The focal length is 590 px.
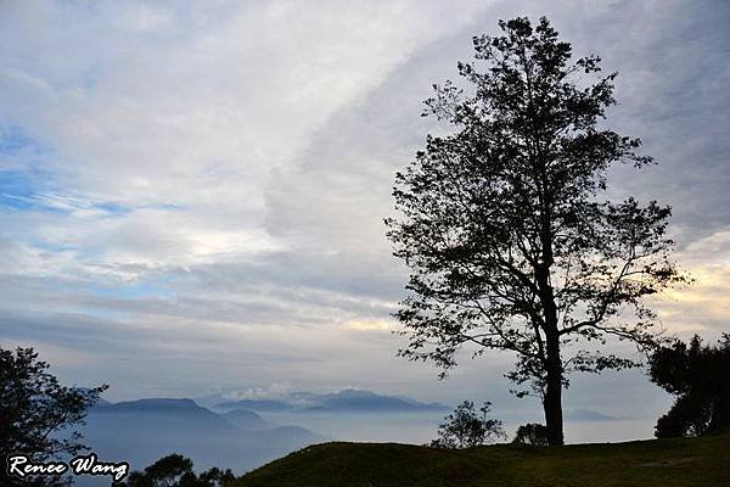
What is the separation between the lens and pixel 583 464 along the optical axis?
23.4 m

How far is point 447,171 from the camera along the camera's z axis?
33.2 m

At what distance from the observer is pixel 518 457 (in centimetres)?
2670

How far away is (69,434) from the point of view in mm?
39844

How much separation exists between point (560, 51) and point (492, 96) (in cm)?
440

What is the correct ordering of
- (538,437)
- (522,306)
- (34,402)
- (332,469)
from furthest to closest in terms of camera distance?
(538,437), (34,402), (522,306), (332,469)

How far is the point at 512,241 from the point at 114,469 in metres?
21.7

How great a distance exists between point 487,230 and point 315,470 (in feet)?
50.0

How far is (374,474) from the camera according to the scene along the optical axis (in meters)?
22.7

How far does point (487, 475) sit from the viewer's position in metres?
22.5

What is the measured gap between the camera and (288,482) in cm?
2233

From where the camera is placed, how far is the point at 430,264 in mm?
32531

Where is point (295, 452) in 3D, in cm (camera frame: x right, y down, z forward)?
(-320, 955, 2694)

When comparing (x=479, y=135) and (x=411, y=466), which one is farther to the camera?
(x=479, y=135)

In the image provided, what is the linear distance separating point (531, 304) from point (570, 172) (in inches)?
297

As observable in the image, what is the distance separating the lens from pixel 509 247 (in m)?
31.9

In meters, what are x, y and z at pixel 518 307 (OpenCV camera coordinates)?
(8.35, 3.47, 31.95)

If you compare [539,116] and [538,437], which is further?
[538,437]

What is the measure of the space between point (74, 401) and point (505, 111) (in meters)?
34.5

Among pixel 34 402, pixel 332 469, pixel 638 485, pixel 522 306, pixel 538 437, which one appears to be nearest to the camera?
pixel 638 485

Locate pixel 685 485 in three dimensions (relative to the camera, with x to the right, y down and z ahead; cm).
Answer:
(1048, 790, 1925)

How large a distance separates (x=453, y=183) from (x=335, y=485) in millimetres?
17746

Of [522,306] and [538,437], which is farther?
[538,437]
